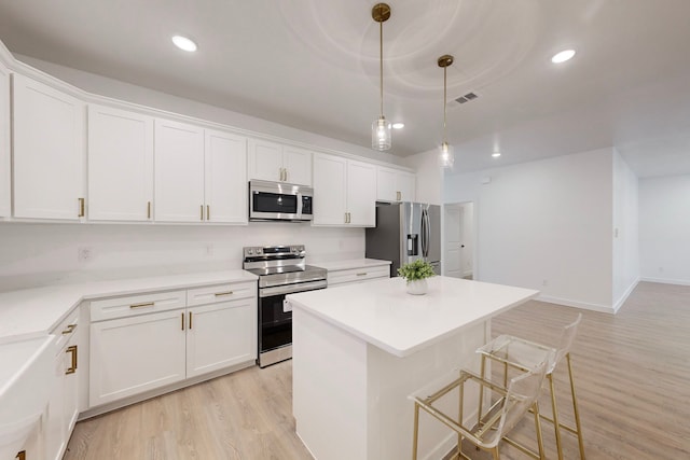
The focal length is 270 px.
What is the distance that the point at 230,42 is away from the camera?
1.99 metres

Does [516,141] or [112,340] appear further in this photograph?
[516,141]

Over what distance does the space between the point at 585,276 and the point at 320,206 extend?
4.78 metres

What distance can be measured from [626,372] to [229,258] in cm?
420

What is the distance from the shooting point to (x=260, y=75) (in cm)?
241

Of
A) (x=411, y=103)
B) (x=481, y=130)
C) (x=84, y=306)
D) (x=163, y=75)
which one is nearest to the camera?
(x=84, y=306)

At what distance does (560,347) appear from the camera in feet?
4.91

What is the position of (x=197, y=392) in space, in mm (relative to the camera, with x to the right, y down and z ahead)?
(-1259, 1393, 2326)

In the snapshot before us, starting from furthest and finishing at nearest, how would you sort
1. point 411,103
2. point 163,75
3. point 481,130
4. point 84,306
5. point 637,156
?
point 637,156, point 481,130, point 411,103, point 163,75, point 84,306

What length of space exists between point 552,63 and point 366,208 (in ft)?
8.11

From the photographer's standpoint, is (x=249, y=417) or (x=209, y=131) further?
(x=209, y=131)

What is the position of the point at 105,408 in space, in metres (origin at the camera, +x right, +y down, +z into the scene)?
(-1.82, 1.35, 2.06)

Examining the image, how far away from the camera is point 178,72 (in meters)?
2.37

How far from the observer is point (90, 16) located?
175cm

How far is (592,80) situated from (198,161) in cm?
368

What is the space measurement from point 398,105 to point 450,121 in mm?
814

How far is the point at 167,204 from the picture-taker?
8.13 ft

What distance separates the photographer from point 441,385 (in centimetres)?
137

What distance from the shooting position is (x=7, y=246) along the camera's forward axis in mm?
2037

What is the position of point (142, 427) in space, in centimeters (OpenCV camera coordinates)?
(-143, 140, 192)

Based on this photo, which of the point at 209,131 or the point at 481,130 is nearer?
the point at 209,131

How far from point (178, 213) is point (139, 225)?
408 millimetres

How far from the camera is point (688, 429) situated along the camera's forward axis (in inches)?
74.9
